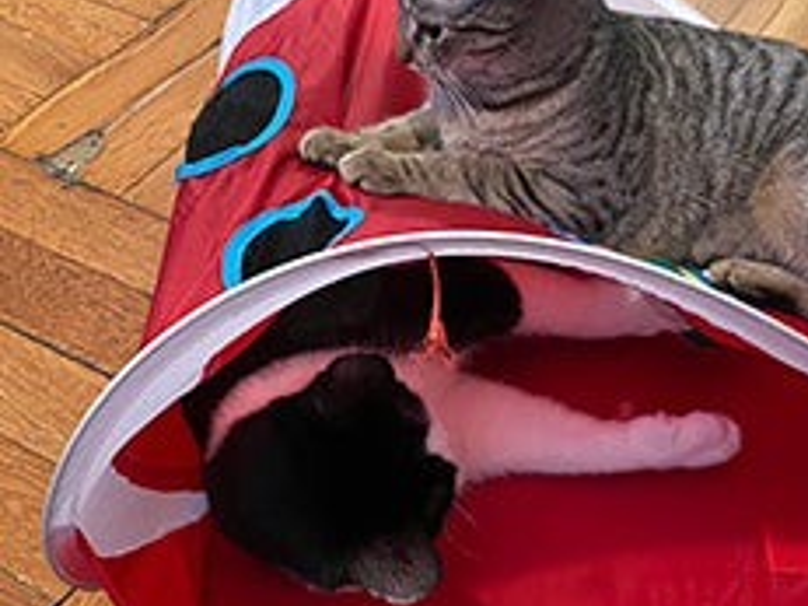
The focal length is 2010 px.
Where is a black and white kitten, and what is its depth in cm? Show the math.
Pixel: (410, 418)
Edge pixels: (208, 474), (669, 327)
Size in pixels = √((669 − 208)² + (474 − 327)²) = 484 px
Physical size ≈ 21.9 cm
Distance from the camera = focal length × physical size / size in pixels = 2010 × 21.9 / 484 = 90.9 cm
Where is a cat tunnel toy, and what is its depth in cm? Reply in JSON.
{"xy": [550, 590], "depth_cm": 90.5}
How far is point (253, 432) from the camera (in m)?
0.889
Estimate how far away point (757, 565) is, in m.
0.911
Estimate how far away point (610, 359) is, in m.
1.016
